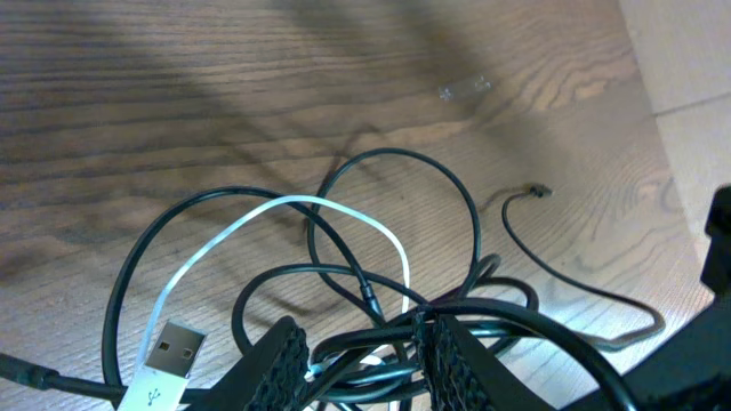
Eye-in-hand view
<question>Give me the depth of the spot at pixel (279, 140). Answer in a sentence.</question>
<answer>In this image, the depth of the spot at pixel (279, 140) is roughly 25.7 centimeters.</answer>
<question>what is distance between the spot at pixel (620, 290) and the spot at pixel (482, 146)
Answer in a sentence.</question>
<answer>The distance from the spot at pixel (620, 290) to the spot at pixel (482, 146) is 31.1 centimeters.</answer>
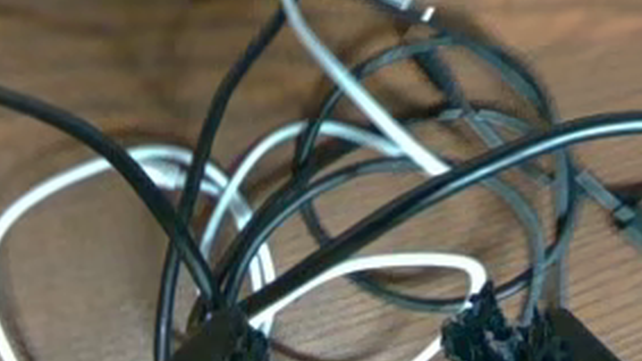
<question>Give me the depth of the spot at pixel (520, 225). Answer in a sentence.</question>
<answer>In this image, the depth of the spot at pixel (520, 225) is roughly 27.5 centimeters.</answer>
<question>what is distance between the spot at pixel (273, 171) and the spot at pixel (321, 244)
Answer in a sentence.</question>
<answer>The distance from the spot at pixel (273, 171) to the spot at pixel (321, 244) is 3.0 centimeters.</answer>
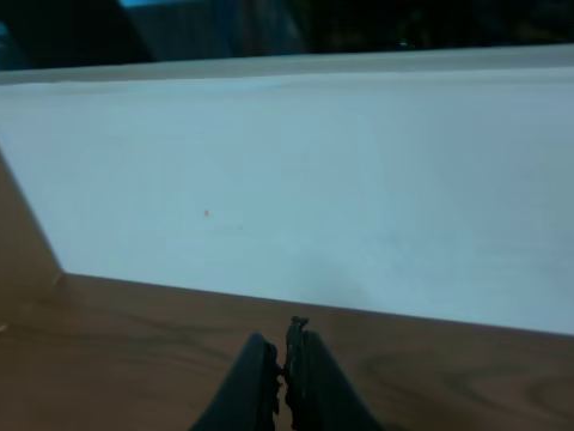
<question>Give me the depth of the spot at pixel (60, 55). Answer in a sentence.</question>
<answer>In this image, the depth of the spot at pixel (60, 55) is roughly 56.0 centimeters.</answer>
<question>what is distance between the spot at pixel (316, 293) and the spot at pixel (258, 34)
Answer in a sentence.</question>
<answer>The distance from the spot at pixel (316, 293) to the spot at pixel (258, 34) is 38.7 centimeters.</answer>
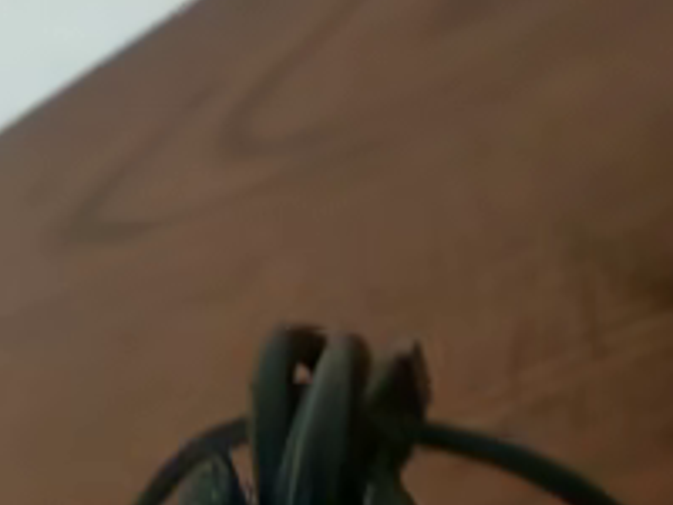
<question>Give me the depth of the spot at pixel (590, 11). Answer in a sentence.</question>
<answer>In this image, the depth of the spot at pixel (590, 11) is roughly 36.6 centimeters.</answer>
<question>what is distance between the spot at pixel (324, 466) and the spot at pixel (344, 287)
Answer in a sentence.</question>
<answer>The distance from the spot at pixel (324, 466) to the spot at pixel (344, 287) is 28.7 centimeters.</answer>
